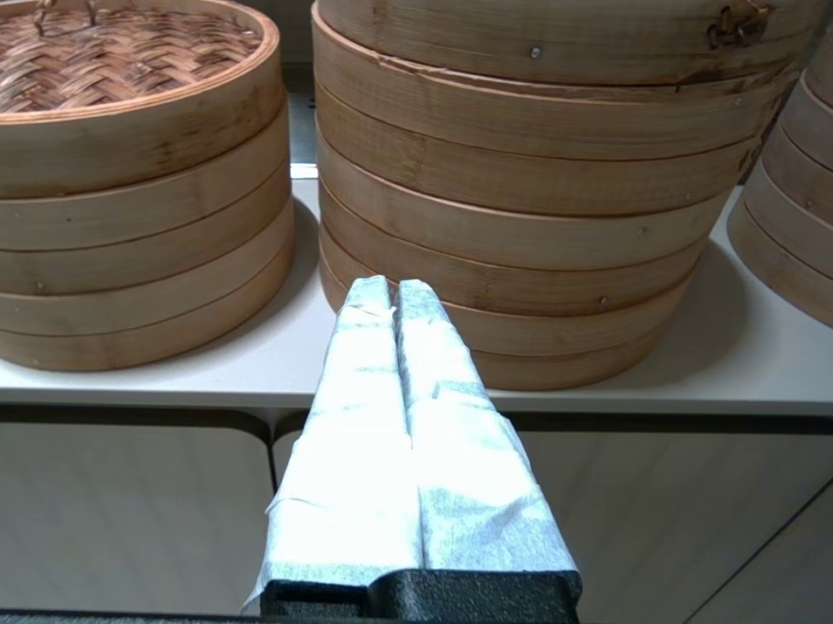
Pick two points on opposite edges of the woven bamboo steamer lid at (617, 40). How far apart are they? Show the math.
Real size ≈ 21.3 cm
Edges: (351, 40), (809, 40)
Size in the image = 809 - 351 = 458 px
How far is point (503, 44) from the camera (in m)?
0.247
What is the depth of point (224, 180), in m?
0.343
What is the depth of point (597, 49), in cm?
23.9
